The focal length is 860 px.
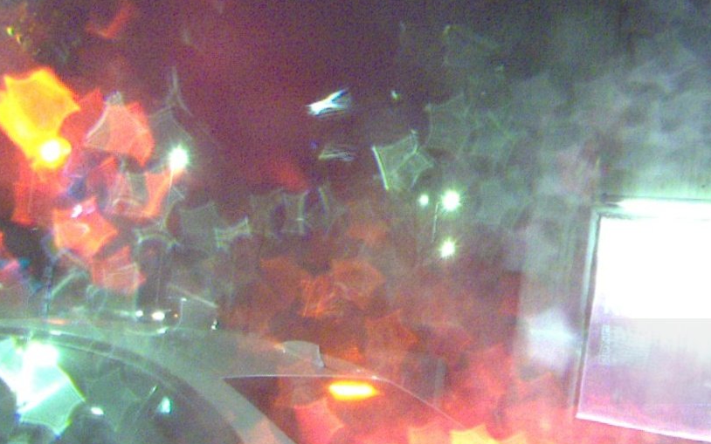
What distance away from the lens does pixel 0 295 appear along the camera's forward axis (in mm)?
53082

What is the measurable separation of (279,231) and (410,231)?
1045 centimetres

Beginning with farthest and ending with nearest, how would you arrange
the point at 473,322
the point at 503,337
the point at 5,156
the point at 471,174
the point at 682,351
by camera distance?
the point at 5,156 → the point at 471,174 → the point at 473,322 → the point at 503,337 → the point at 682,351

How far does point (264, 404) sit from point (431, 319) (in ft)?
44.4

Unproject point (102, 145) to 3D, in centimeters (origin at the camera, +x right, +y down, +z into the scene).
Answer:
(-1835, -523, 6315)

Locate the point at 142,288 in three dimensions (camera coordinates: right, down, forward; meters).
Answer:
(-16.39, 4.96, 65.63)

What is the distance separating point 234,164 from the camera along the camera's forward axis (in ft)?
98.1

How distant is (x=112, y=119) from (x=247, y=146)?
37.4m

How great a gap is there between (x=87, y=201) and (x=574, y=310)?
22.8ft

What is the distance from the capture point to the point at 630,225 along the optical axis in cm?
1078

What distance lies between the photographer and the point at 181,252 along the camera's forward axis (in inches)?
3036

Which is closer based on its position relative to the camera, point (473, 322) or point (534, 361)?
point (534, 361)

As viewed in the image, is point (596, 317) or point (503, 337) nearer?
point (596, 317)

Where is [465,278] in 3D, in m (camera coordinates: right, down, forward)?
(2.20, 1.12, 17.44)

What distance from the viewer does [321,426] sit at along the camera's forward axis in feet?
9.18

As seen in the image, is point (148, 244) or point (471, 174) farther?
point (148, 244)

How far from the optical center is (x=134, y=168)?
74222 mm

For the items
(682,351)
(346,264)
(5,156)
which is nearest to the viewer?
(682,351)

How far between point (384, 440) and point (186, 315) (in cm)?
3994

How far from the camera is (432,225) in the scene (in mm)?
37077

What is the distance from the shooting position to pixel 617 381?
10565 mm

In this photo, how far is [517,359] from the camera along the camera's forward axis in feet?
37.0

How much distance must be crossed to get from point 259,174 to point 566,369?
20.4 metres
